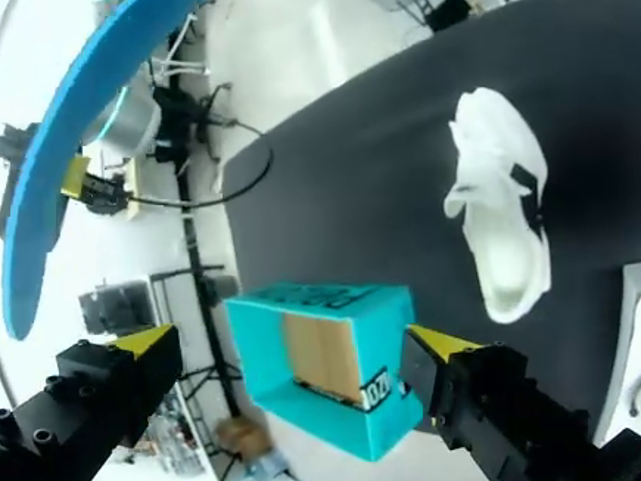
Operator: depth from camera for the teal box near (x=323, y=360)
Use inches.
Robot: 28.0 inches.
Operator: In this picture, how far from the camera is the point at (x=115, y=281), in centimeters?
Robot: 247.3 centimeters.
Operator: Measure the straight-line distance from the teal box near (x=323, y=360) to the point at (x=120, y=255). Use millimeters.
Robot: 2653 millimeters.
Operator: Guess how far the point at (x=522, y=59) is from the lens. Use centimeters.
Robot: 30.6 centimeters.
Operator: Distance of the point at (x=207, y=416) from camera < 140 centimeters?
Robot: Nope.
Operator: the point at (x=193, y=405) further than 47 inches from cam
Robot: Yep.
